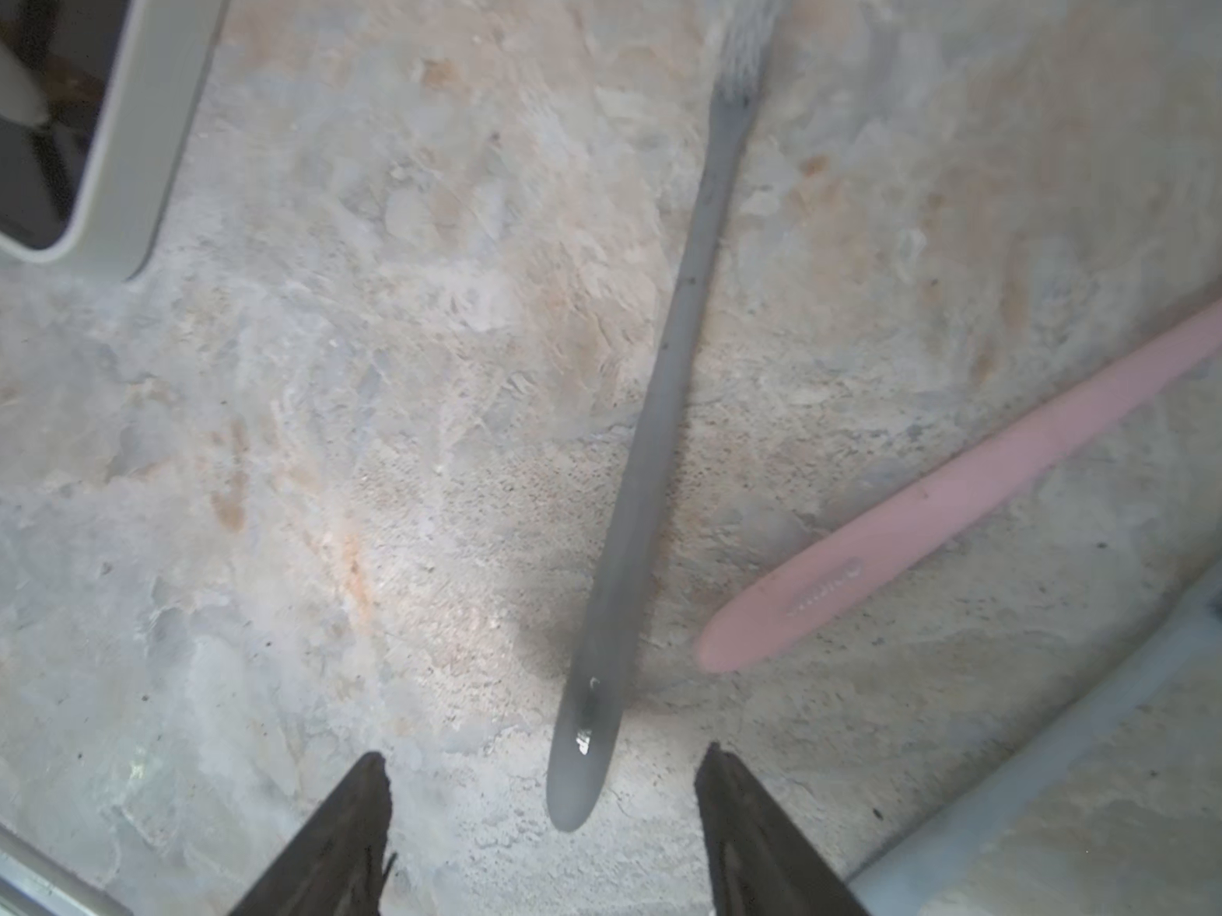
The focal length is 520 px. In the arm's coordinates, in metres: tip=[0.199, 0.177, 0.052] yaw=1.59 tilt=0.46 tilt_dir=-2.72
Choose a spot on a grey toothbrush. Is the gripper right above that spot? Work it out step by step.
Grey toothbrush: at (592, 707)
Spot straight below the gripper: (579, 678)
Offset right in the image: about 0.003 m
Offset up in the image: about -0.007 m
Image right, in the arm's axes = (cos(yaw), sin(yaw)) = (cos(1.59), sin(1.59)) = (-0.019, 1.000)
Image up, in the arm's axes = (-sin(yaw), cos(yaw)) = (-1.000, -0.019)
Move = offset right * image right + offset up * image up = 0.003 * (-0.019, 1.000) + (-0.007) * (-1.000, -0.019) = (0.007, 0.003) m
Target = tip + move = (0.199, 0.177) + (0.007, 0.003) = (0.206, 0.180) m
Length of the move = sqrt(0.007^2 + 0.003^2) = 0.008 m
Lined up (within 0.02 m)? 0.008 < 0.02, so yes
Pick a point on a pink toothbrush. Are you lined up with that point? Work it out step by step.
Pink toothbrush: at (825, 580)
Spot straight below the gripper: (579, 678)
Offset right in the image: about 0.057 m
Offset up in the image: about 0.028 m
Image right, in the arm's axes = (cos(yaw), sin(yaw)) = (cos(1.59), sin(1.59)) = (-0.019, 1.000)
Image up, in the arm's axes = (-sin(yaw), cos(yaw)) = (-1.000, -0.019)
Move = offset right * image right + offset up * image up = 0.057 * (-0.019, 1.000) + 0.028 * (-1.000, -0.019) = (-0.029, 0.056) m
Target = tip + move = (0.199, 0.177) + (-0.029, 0.056) = (0.170, 0.233) m
Length of the move = sqrt((-0.029)^2 + 0.056^2) = 0.063 m
Lined up (within 0.02 m)? 0.063 >= 0.02, so no
